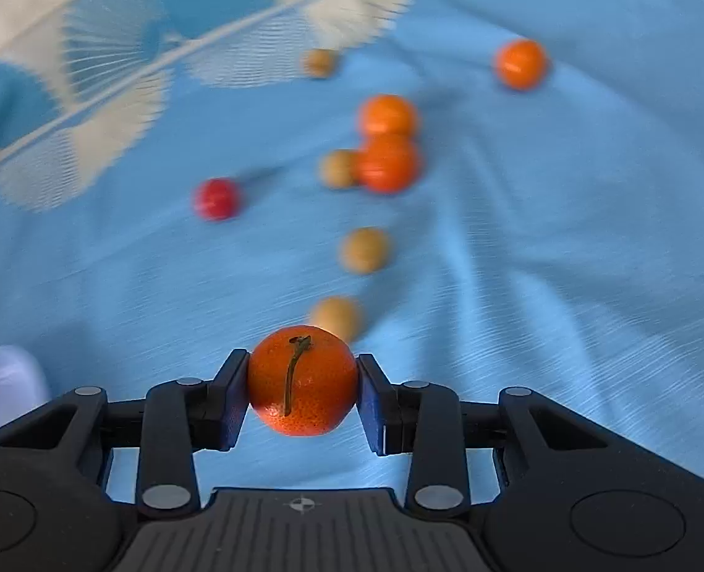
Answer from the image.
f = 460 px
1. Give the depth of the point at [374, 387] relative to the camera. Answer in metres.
0.112
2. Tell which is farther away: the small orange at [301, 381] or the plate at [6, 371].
plate
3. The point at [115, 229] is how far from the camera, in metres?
0.356
